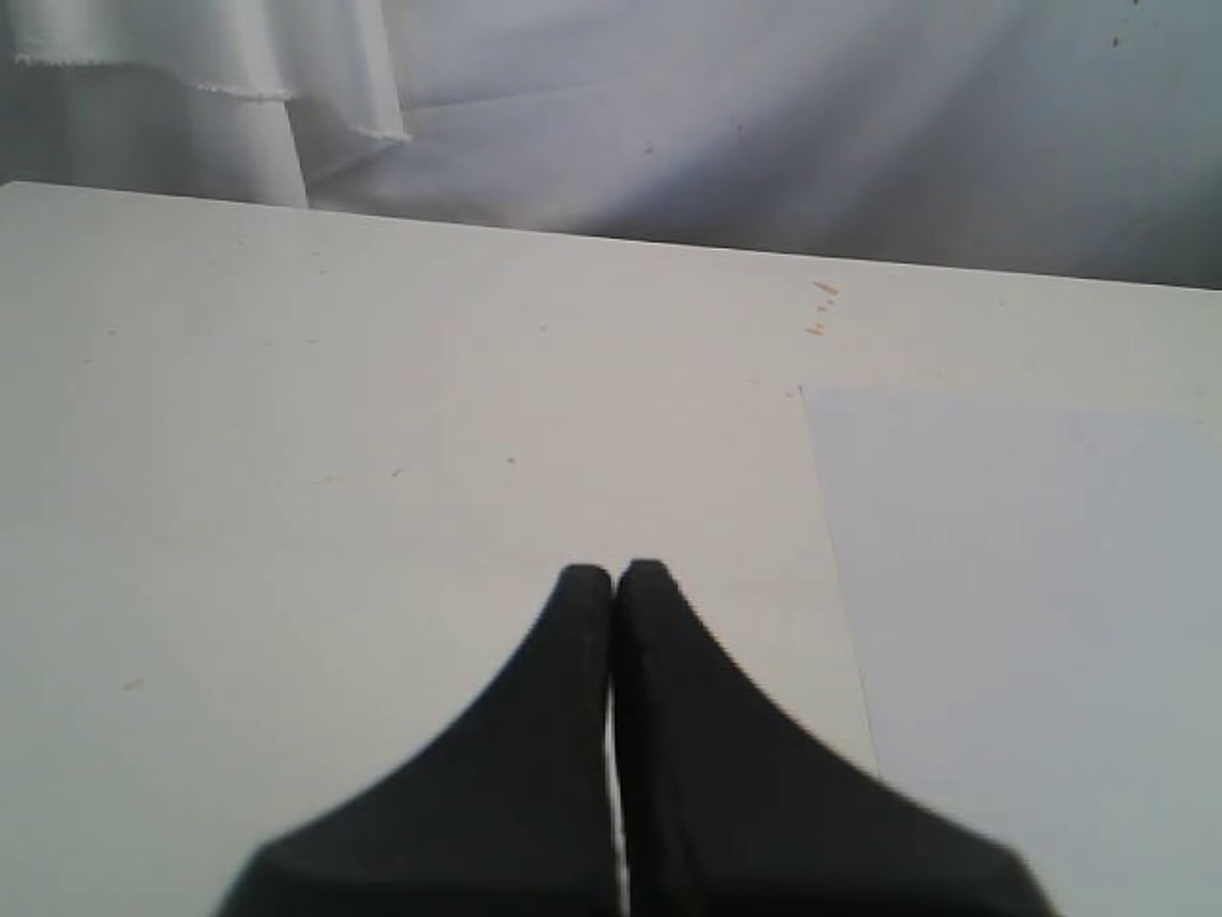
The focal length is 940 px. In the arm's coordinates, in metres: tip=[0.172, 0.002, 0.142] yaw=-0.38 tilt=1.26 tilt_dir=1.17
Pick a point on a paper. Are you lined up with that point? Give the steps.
Paper: pixel (1032, 612)
Spot straight below the gripper: below the image
Offset right in the image ≈ 0.192 m
Offset up in the image ≈ 0.192 m
Image right, in the arm's axes = (cos(yaw), sin(yaw)) = (cos(-0.38), sin(-0.38)) = (0.929, -0.371)
Image up, in the arm's axes = (-sin(yaw), cos(yaw)) = (0.371, 0.929)
Move = offset right * image right + offset up * image up = 0.192 * (0.929, -0.371) + 0.192 * (0.371, 0.929) = (0.250, 0.107) m
Target = tip + move = (0.172, 0.002) + (0.250, 0.107) = (0.422, 0.109) m
Distance to move = sqrt(0.250^2 + 0.107^2) = 0.272 m
Lined up (within 0.02 m)? 0.272 >= 0.02, so no
